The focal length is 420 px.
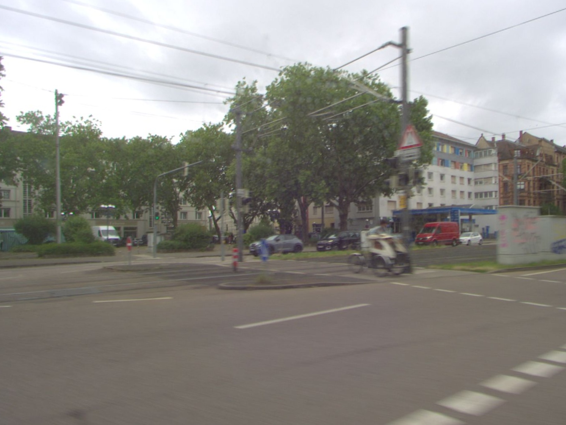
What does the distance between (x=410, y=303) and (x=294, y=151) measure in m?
38.7

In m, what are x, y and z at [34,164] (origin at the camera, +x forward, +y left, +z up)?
(61.51, 35.40, 6.56)

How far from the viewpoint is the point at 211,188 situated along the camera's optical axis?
62.8 metres

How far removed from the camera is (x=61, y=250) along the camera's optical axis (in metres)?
30.1

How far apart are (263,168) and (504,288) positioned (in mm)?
36303

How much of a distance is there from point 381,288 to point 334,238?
932 inches

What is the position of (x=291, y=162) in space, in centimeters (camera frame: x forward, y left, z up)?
(4439, -94, 513)

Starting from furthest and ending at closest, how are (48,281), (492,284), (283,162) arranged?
(283,162) → (48,281) → (492,284)

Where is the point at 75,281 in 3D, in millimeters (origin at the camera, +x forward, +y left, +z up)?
(12634, 6158, -1973)

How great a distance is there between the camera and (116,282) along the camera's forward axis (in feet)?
39.7

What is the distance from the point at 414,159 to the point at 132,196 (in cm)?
6273

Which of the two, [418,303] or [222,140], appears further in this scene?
[222,140]

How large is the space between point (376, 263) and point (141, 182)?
62.1 m

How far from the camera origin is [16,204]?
242 ft

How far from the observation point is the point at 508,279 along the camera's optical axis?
11.7m

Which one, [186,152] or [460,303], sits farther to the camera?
[186,152]

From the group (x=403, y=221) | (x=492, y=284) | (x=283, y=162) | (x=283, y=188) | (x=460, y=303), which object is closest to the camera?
(x=460, y=303)

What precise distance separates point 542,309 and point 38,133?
6569cm

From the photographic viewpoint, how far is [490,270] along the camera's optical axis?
13244 mm

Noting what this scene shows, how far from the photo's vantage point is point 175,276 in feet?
44.0

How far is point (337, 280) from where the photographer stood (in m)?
11.1

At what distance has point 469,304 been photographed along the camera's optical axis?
810 centimetres

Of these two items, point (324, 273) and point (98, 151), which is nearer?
point (324, 273)
